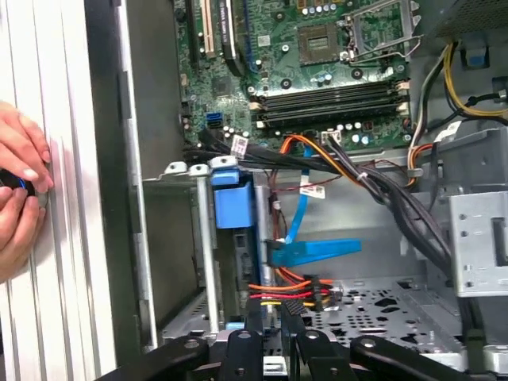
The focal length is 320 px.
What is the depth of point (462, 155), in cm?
22.8
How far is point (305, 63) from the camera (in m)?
0.336
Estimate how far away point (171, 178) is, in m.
0.229
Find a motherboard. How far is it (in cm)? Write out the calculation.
Pixel: (272, 69)
Endpoints: (180, 75), (409, 75)
Size in the image = 409 - 180 = 229 px
Actual size ~ 24.5 cm
Depth = focal length * actual size / size in the image = 320 * 24.5 / 229 = 34.2 cm
